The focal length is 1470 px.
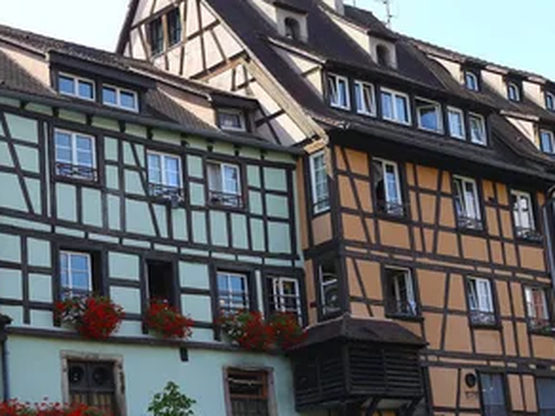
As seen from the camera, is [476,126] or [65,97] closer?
[65,97]

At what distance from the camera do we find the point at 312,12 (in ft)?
126

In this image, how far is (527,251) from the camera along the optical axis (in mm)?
34309

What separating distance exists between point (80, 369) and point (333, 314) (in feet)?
19.0

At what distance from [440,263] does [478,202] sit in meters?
2.33

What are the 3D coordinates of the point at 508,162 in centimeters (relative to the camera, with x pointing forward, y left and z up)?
(3491, -547, 108)

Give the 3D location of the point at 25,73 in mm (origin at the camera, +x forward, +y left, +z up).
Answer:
(28674, 4928, 2641)

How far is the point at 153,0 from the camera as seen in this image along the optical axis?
3589 centimetres

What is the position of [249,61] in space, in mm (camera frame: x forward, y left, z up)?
(32541, 611, 3242)

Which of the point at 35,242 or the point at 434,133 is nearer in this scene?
the point at 35,242

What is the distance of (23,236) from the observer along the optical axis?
26.1 metres

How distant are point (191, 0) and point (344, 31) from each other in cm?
465

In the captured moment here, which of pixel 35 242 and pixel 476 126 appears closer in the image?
pixel 35 242

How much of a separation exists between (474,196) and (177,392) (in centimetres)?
991

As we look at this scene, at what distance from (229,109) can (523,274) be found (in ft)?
26.4

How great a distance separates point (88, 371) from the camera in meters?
26.4

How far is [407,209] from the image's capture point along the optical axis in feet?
104

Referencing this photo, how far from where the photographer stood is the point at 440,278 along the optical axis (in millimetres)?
31833

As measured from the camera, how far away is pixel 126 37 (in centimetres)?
3675

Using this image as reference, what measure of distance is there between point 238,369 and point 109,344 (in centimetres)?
308

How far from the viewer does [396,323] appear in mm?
30047
